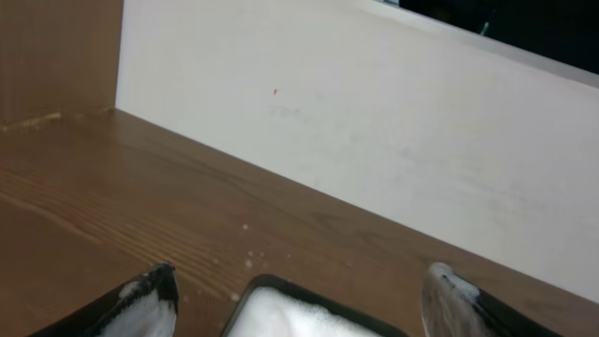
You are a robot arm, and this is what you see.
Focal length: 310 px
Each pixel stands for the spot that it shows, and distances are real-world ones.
Measure the straight-line distance from point (253, 69) to point (55, 189).

364 mm.

Depth estimate for point (258, 148), please.

639 mm.

Are the camera and point (148, 53) less than 2000 mm apart? (yes/no)

Yes.

delta depth point (41, 99) vs point (55, 189)?

116 mm.

Is it point (253, 69) or point (367, 320) that's closer to the camera?

Point (367, 320).

